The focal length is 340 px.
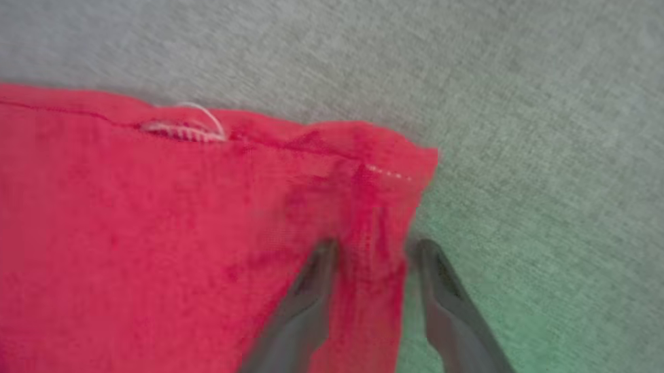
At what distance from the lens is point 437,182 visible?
9.7 centimetres

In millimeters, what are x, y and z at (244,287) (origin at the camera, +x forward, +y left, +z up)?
(95, 24, -28)

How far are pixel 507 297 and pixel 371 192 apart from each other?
5.3 centimetres

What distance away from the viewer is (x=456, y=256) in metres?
0.10

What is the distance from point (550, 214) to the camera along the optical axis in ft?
0.31

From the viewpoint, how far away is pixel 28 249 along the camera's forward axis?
102 mm

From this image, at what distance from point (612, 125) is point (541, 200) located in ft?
0.11

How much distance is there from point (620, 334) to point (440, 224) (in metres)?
0.07

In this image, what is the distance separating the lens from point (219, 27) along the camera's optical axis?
0.341 feet

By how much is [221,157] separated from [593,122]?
0.365 ft

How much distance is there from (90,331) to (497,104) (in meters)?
0.14

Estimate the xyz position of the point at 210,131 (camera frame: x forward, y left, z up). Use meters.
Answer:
(0.096, 0.033, 0.015)

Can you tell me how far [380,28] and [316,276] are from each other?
0.07 meters

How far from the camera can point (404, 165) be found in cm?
9.1

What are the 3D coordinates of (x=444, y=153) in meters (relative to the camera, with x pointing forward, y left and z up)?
(0.097, -0.033, 0.010)

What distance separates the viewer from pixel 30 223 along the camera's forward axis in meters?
0.10

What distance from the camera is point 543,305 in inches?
3.73

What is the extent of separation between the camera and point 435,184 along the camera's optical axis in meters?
0.10
